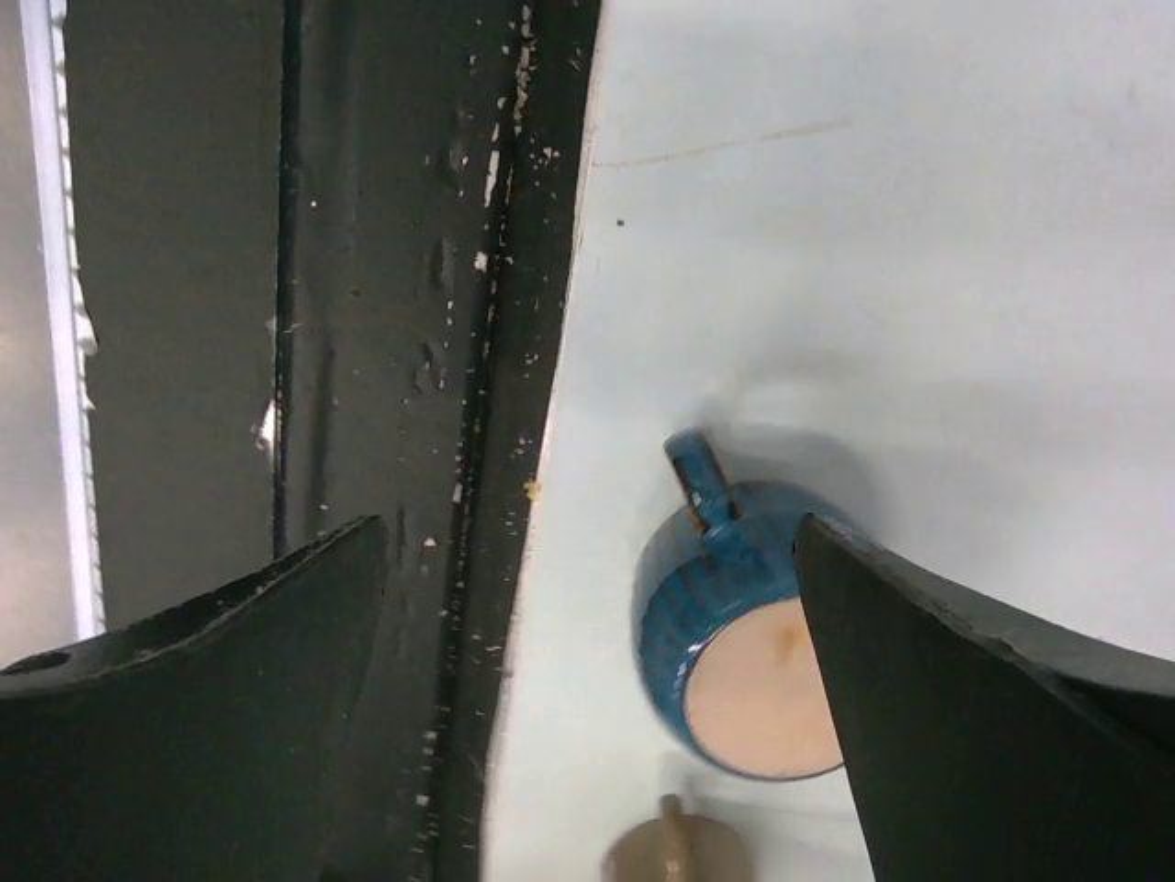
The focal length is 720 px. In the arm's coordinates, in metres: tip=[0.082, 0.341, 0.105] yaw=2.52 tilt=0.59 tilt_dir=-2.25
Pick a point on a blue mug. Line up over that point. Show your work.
Blue mug: at (727, 666)
Where the gripper would land: (582, 416)
Error right in the picture ≈ 0.038 m
Error up in the picture ≈ -0.055 m
Picture right, in the arm's axes = (cos(yaw), sin(yaw)) = (cos(2.52), sin(2.52)) = (-0.813, 0.582)
Picture up, in the arm's axes = (-sin(yaw), cos(yaw)) = (-0.582, -0.813)
Move = error right × picture right + error up × picture up = 0.038 × (-0.813, 0.582) + (-0.055) × (-0.582, -0.813) = (0.001, 0.067) m
Target = tip + move = (0.082, 0.341) + (0.001, 0.067) = (0.083, 0.408) m
Length of the move = √(0.001² + 0.067²) = 0.067 m
Lined up before moving (within 0.02 m)? 0.067 ≥ 0.02, so no
